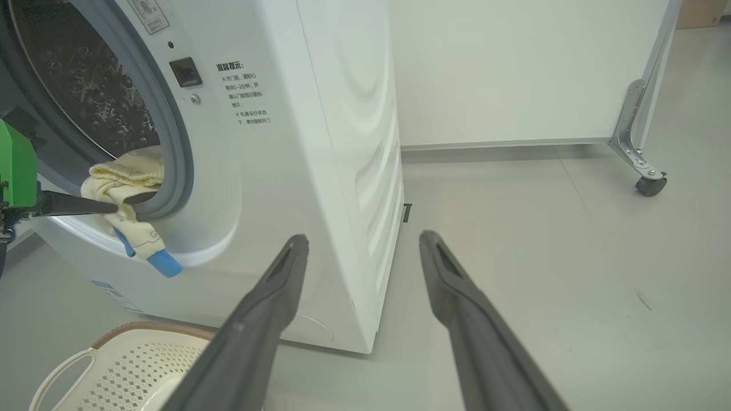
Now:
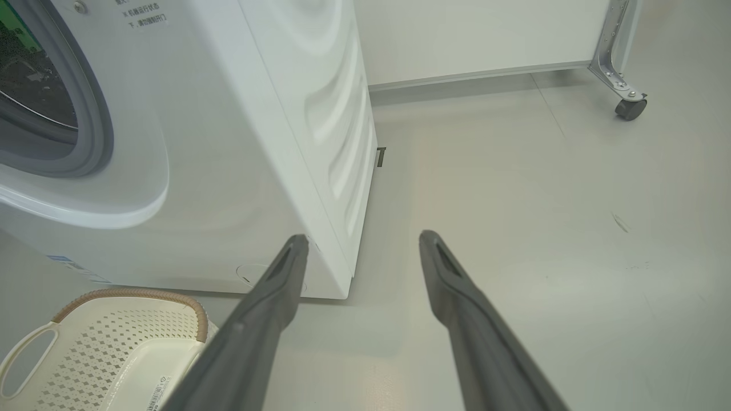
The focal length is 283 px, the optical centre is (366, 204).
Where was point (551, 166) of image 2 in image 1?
[573, 237]
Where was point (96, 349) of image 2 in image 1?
[124, 378]
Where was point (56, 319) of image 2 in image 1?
[95, 346]
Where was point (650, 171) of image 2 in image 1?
[672, 249]
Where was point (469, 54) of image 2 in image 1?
[494, 126]
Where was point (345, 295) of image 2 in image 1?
[369, 350]
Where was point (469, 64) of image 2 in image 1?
[493, 134]
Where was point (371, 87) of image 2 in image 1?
[403, 147]
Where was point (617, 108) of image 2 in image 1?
[637, 184]
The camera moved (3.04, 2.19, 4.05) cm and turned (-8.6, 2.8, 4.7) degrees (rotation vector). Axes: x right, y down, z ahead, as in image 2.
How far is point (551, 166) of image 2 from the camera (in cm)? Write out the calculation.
Match in image 1: (573, 237)
Lens distortion: small
Corrected for the turn = (573, 237) rotated by (8.6, -2.8, -4.7) degrees = (552, 178)
Shift in y = 178 - 166 = 12 px
Pixels from centre = 178 - 204 = -26 px
Depth = (focal length × move down - pixels from centre × move ahead) / shift = (283 × 2.19 - (-26) × 4.05) / 12 = (619.77 - (-105.3)) / 12 = 725.07 / 12 = 60.4 cm
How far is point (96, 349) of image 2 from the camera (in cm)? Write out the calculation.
Match in image 1: (124, 378)
Lens distortion: too large to triangulate
Depth by eye ≈ 43.0 cm
